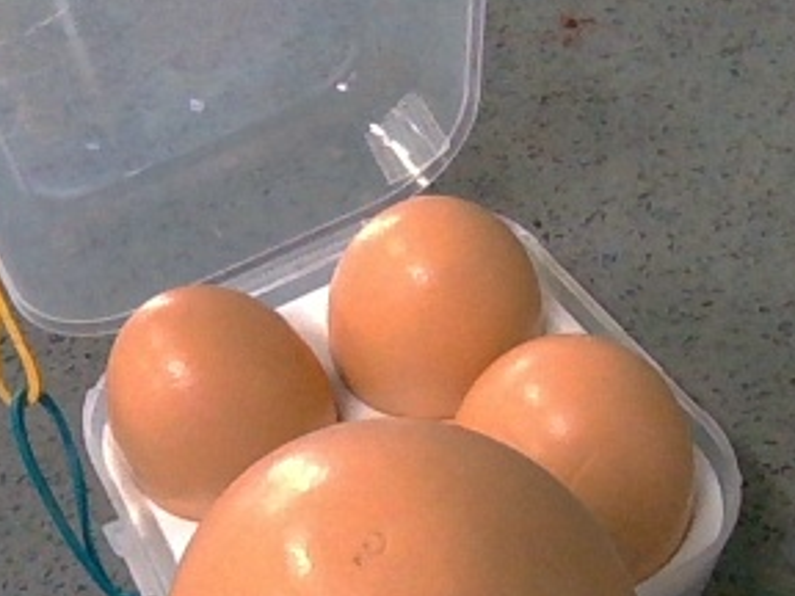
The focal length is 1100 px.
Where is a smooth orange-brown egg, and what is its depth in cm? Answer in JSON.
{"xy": [213, 382], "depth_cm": 18.7}
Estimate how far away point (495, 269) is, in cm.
19.6
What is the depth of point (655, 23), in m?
0.33
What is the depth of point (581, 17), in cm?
33.8
